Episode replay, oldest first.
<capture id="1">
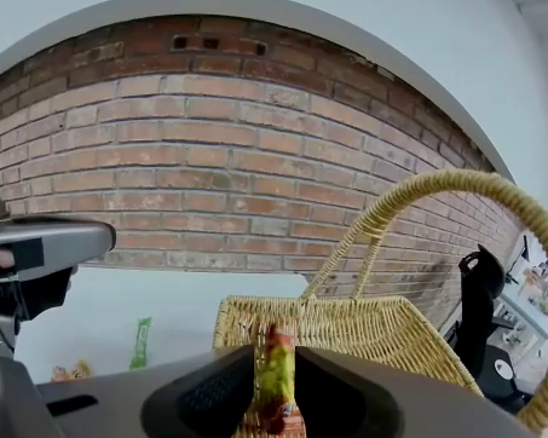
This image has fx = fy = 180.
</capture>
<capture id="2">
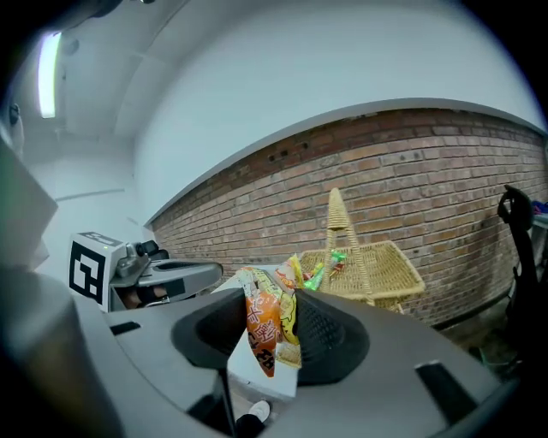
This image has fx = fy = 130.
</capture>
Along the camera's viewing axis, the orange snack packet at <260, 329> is 8.0 centimetres out.
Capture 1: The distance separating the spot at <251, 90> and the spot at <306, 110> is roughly 14.9 centimetres.
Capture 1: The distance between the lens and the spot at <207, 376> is 5.4 centimetres.
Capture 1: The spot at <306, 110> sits 46.9 centimetres from the camera.
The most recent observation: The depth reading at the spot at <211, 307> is 6.1 centimetres.
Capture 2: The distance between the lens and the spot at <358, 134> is 47.3 centimetres.
